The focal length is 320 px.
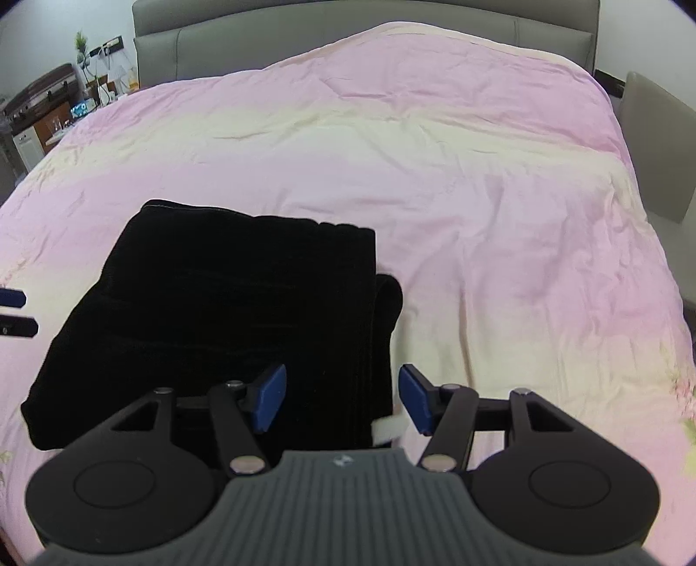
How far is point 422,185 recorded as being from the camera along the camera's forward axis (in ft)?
1.399

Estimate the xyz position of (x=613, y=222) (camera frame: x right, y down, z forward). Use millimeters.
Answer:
(435, -119, 382)

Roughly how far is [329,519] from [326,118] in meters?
0.656

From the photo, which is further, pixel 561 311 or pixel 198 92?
pixel 198 92

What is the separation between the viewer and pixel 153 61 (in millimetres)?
996

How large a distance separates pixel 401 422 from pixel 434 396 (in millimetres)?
135

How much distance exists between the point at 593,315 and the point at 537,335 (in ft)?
0.310

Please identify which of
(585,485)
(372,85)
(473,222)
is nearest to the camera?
(585,485)

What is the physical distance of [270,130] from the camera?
1.829 feet

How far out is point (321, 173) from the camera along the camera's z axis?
45.6cm

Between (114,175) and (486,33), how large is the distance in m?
1.118

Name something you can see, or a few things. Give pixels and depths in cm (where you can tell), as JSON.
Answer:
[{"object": "small pale tag", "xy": [387, 429], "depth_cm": 21.1}, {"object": "pants", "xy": [217, 313]}, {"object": "grey headboard", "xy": [348, 31], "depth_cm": 81.0}]

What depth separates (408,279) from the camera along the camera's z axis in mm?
327

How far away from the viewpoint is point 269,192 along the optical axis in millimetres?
437

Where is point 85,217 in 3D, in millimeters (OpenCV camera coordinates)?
(-499, -151, 465)

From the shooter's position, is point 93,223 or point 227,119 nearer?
point 93,223

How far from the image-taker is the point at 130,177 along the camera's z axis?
20.64 inches

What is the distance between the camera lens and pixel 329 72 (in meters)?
0.698
